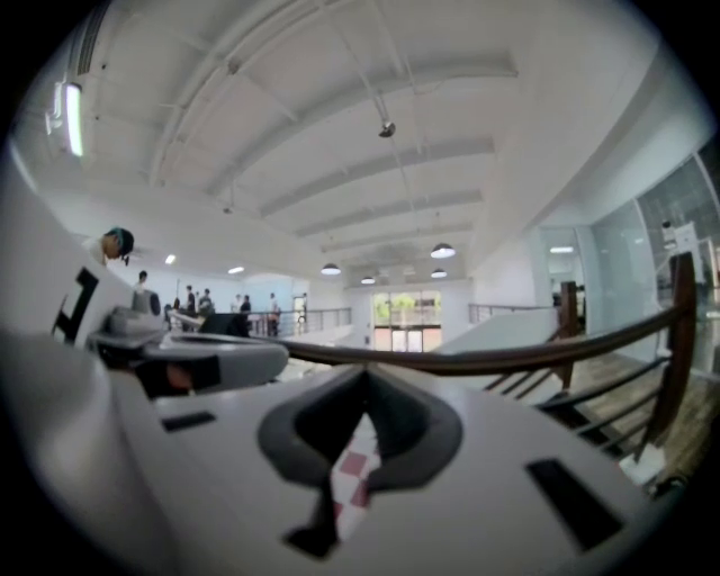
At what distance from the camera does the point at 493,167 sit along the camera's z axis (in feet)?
7.51

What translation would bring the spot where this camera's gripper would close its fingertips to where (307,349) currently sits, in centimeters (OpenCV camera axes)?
(-22.0, 20.9, 53.7)

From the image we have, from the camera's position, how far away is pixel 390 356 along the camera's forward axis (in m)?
0.52

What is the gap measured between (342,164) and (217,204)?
2841mm

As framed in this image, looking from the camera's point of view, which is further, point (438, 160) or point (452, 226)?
point (452, 226)

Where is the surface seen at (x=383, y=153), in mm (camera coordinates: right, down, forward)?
(332, -2258, 2475)

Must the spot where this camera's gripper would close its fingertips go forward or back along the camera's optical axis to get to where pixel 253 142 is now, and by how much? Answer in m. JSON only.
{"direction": "forward", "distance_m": 1.741}

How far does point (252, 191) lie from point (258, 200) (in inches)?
14.14

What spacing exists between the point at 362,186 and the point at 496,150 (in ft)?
8.55

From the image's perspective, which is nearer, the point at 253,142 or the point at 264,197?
the point at 253,142

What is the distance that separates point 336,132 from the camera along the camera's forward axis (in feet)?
6.53

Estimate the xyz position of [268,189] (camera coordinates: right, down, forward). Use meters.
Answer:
(-2.051, -2.052, 3.080)

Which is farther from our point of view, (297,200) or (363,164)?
(297,200)

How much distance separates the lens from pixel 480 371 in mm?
402

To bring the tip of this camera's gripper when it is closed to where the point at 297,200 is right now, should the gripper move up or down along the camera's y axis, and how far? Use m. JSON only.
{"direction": "up", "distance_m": 1.914}

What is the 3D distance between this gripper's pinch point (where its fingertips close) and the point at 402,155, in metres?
3.42

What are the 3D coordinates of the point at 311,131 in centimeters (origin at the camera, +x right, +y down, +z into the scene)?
(-77.0, -225.3, 191.2)

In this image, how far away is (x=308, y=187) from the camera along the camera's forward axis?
10.631ft

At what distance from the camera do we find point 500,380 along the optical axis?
4.352 feet

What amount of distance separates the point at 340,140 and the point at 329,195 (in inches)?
54.69

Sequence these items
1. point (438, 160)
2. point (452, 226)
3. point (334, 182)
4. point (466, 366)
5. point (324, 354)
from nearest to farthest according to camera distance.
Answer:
1. point (466, 366)
2. point (324, 354)
3. point (438, 160)
4. point (334, 182)
5. point (452, 226)

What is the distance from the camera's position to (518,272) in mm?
2374

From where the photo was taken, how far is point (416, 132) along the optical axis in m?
2.00

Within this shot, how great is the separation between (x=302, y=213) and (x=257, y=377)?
4604mm

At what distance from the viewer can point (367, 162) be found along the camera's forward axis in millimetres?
2685

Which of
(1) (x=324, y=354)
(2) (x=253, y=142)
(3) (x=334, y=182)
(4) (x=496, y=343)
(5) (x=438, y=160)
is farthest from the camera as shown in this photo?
(3) (x=334, y=182)

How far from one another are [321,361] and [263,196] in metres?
4.11
